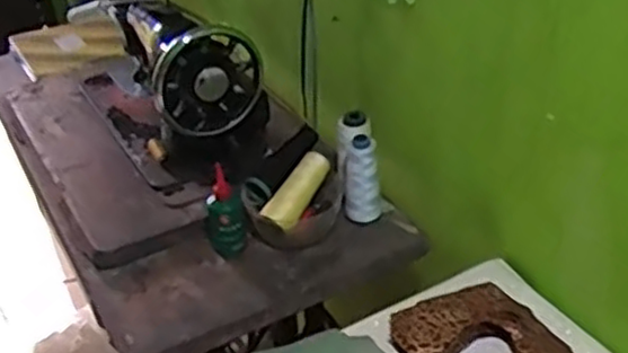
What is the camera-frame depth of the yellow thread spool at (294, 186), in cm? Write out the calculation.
Edges: (326, 157), (273, 223)
Physical size across the line of sight ~ 10.5 cm
Size in the image = sqrt((326 - 273)**2 + (223 - 157)**2) = 85 px
Focal length ~ 780 px
Distance from the camera = focal length * physical size / size in the image = 780 * 10.5 / 85 = 96.4 cm
